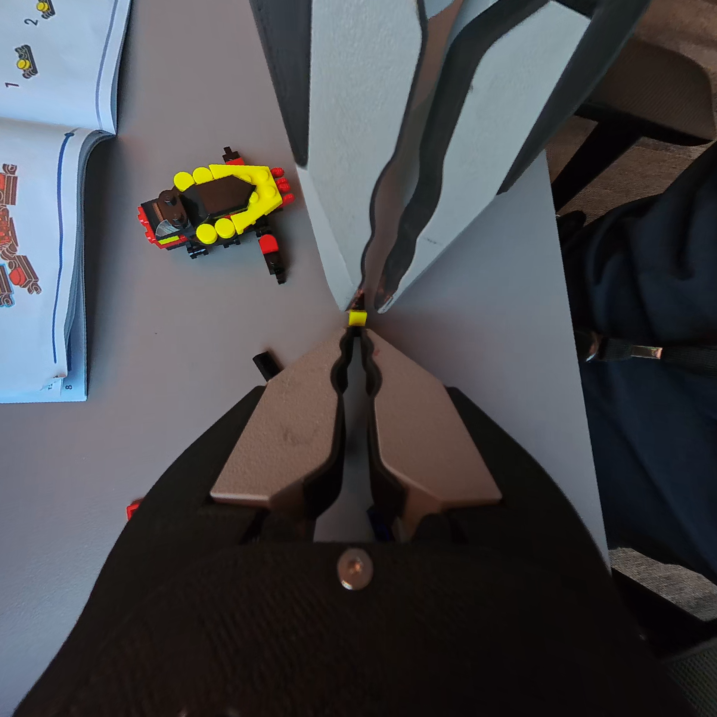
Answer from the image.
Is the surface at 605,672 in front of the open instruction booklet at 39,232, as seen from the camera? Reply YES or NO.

YES

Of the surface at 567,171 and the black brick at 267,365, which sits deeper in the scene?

The surface at 567,171

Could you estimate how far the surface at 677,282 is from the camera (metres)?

0.203 m

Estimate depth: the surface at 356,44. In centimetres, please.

6.6 cm

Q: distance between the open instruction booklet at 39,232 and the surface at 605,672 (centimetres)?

20.0 cm

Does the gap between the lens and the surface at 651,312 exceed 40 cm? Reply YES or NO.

NO

